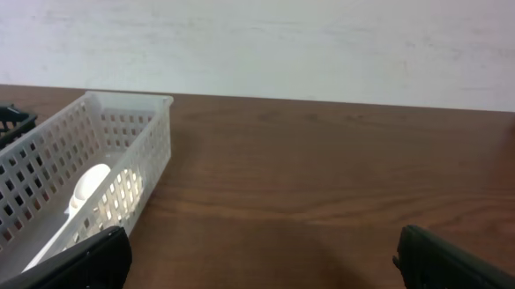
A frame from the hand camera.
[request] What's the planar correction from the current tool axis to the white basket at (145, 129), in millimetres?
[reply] Left: 125 mm and down: 44 mm.
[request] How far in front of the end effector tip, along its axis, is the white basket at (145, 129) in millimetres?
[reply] 219 mm.
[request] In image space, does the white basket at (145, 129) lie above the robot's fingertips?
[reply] Yes.
